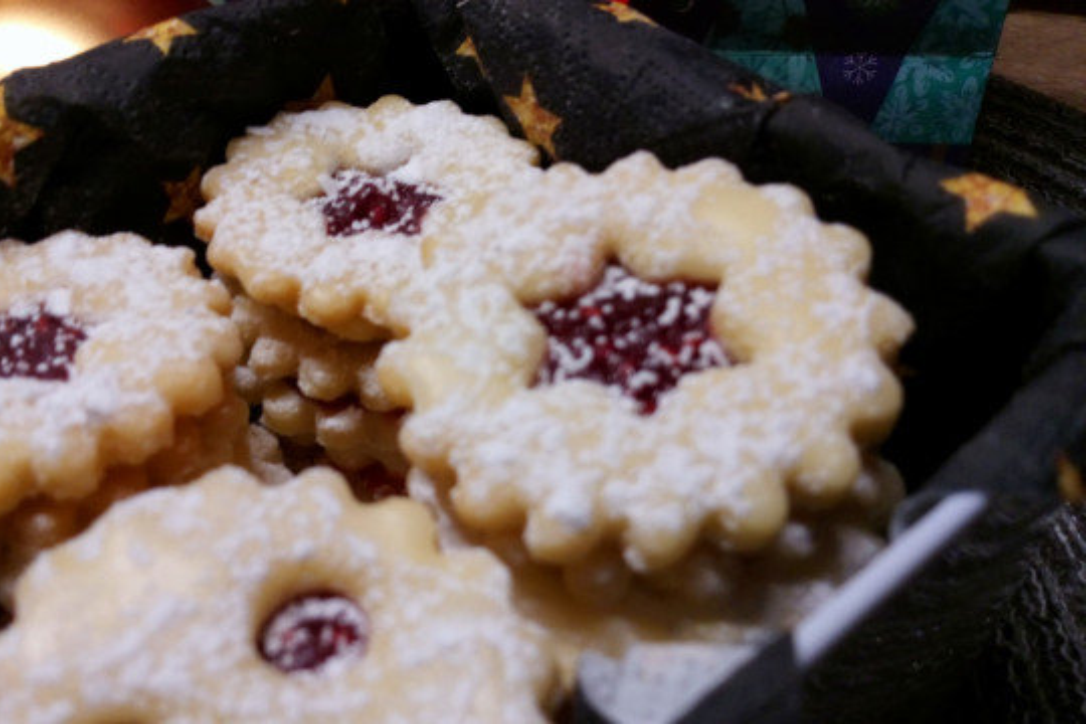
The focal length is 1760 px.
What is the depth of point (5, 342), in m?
0.186
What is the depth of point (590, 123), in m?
0.203
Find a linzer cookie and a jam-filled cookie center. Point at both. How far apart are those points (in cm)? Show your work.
Linzer cookie: pixel (654, 373), depth ≈ 17.0 cm
Jam-filled cookie center: pixel (632, 336), depth ≈ 17.4 cm
Difference in the image plane ≈ 0.4 cm
Depth difference = 17.4 - 17.0 = 0.4 cm
Distance = sqrt(difference in the image plane^2 + depth difference^2) = sqrt(0.4^2 + 0.4^2) = 0.6 cm
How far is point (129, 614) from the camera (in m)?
0.152
